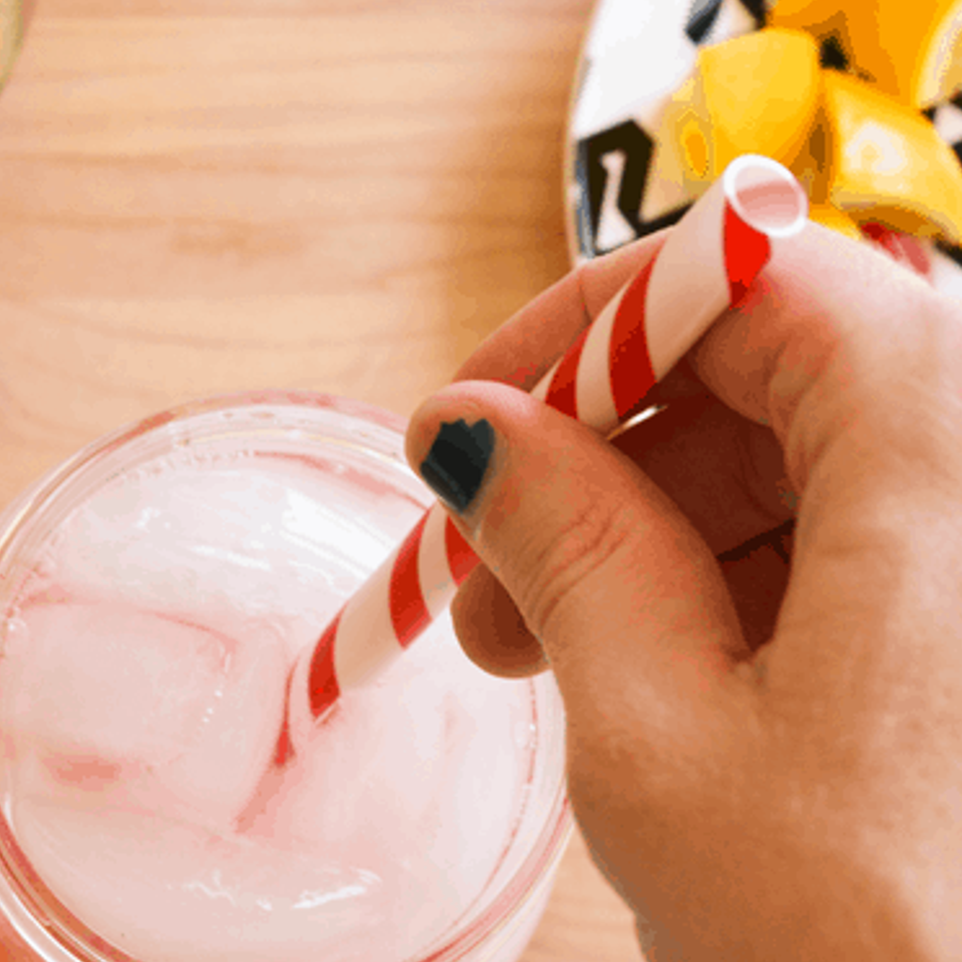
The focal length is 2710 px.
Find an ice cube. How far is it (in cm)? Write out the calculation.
Pixel: (208, 898)
Endpoints: (21, 841), (378, 947)
Size in the image = sqrt((378 - 21)^2 + (947 - 841)^2) = 372 px
Physical size ≈ 4.4 cm
Depth = focal length * physical size / size in the image = 2710 * 4.4 / 372 = 32.1 cm
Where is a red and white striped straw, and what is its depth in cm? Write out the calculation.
Pixel: (580, 391)
Endpoints: (280, 758), (787, 174)
Size in the image = sqrt((787 - 280)^2 + (758 - 174)^2) = 773 px
Physical size ≈ 7.4 cm
Depth = focal length * physical size / size in the image = 2710 * 7.4 / 773 = 25.9 cm
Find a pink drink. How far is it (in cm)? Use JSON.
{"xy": [187, 790], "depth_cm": 32.4}
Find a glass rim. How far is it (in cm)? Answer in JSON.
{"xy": [55, 914], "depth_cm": 31.0}
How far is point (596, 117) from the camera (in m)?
0.379
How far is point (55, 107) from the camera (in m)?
0.379
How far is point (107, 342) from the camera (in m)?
0.371
